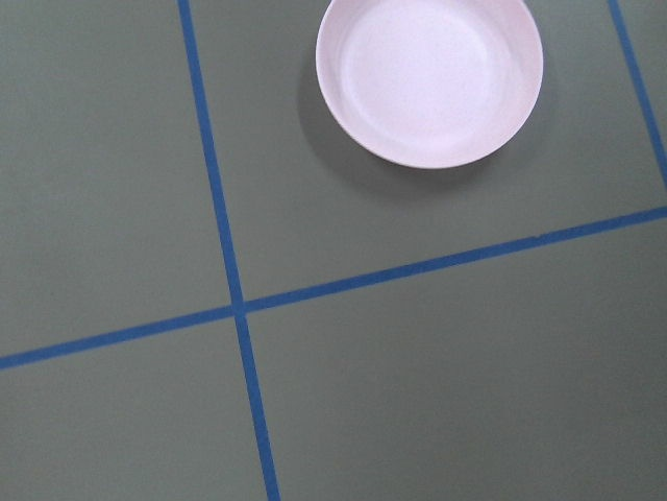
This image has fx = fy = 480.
depth from camera for the point at (397, 386)
In cm, please. Round it.
Close to 41 cm.
What's the length of the vector from the point at (236, 48) to the point at (203, 200) in cm? Round it.
Roughly 15 cm.
Could you estimate how far the point at (103, 217) is from the camera in cm? Round it.
About 43 cm.
Guess how far the point at (482, 18) is from the lens. In cm, please. Round it.
It's 45 cm away.
What's the depth to the point at (236, 48) in cm? Round it.
Somewhere near 45 cm.
please estimate depth for the point at (650, 448)
In cm, please. Round it.
The camera is 41 cm from the point at (650, 448).
How much distance lies between the point at (650, 448) and the point at (397, 386), point to point in cm? Round it.
Straight line: 22 cm.
Estimate how far from the lens the point at (520, 114) is. In cm, please. Round it.
The depth is 43 cm.
